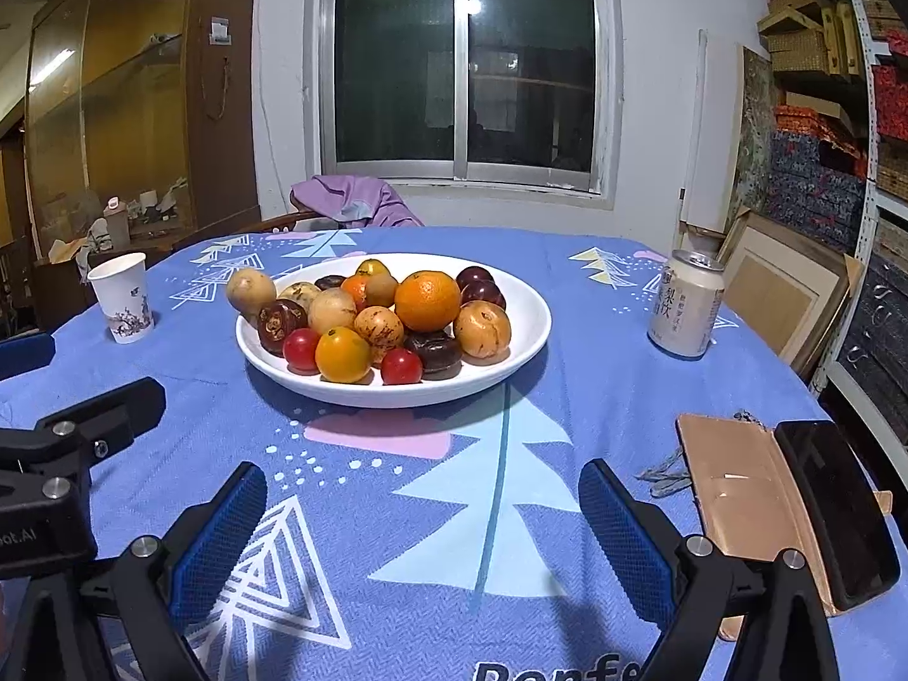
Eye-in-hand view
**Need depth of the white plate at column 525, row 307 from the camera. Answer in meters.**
~0.34 meters.

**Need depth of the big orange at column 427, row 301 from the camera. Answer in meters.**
~0.27 meters.

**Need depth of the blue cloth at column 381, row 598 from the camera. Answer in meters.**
~0.15 meters.

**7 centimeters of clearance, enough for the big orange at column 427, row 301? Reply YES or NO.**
YES.

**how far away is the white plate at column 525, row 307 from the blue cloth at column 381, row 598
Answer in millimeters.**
~266 millimeters.

